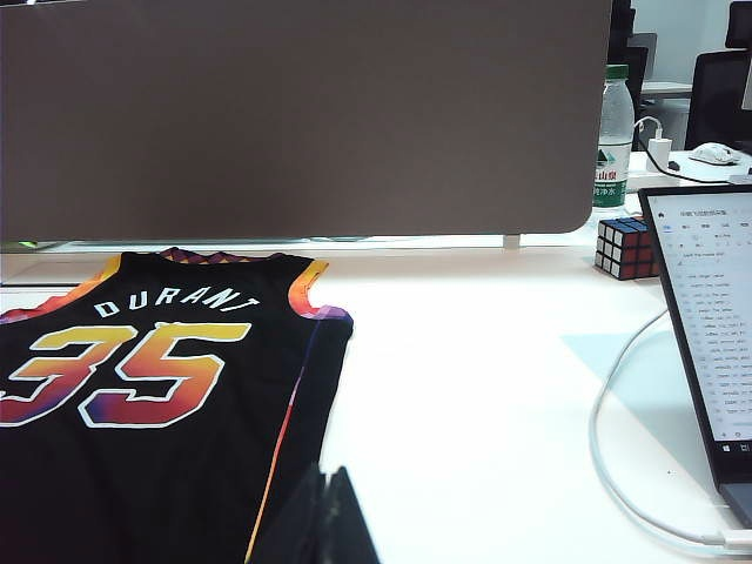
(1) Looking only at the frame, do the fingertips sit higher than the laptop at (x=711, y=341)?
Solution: no
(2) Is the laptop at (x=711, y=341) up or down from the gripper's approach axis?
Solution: down
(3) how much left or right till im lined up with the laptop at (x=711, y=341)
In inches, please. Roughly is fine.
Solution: 9 inches to the right
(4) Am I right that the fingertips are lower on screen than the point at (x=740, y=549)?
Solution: no
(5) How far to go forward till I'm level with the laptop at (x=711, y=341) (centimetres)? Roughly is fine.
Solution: 22 centimetres
